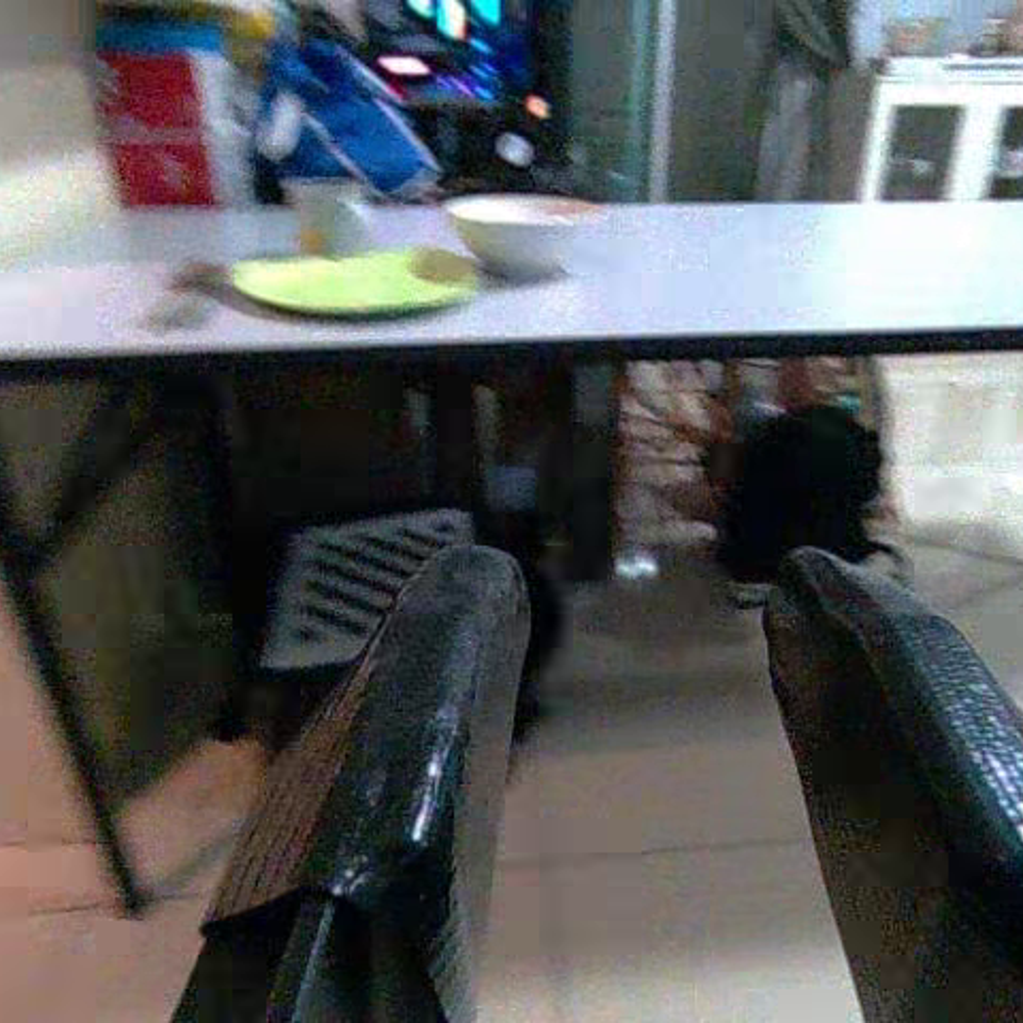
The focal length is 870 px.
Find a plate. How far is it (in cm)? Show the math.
Pixel: (395, 282)
Endpoints: (243, 294), (476, 275)
Size in the image = sqrt((476 - 243)**2 + (294 - 275)**2) = 234 px
Real size ~ 20.8 cm
Distance from the camera = focal length * real size / size in the image = 870 * 20.8 / 234 = 77.3 cm
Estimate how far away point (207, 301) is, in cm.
76.4
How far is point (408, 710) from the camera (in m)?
0.067
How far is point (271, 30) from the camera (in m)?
1.282
